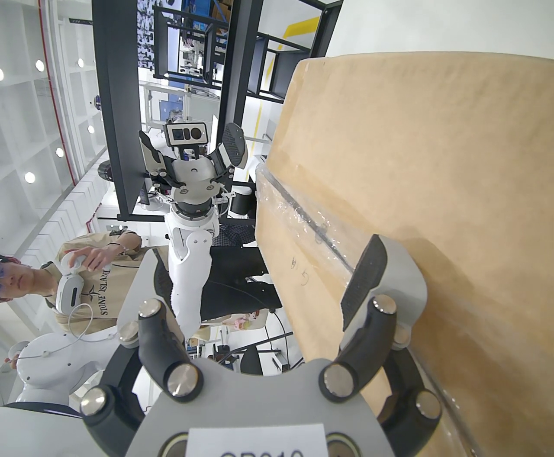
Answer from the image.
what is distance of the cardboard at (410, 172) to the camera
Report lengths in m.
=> 0.110 m
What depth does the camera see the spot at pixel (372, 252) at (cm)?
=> 9.1 cm
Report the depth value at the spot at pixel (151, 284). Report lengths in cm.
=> 9.0 cm
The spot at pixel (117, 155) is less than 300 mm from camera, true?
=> no
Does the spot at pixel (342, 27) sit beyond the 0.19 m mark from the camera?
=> yes
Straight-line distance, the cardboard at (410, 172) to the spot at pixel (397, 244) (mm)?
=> 46 mm
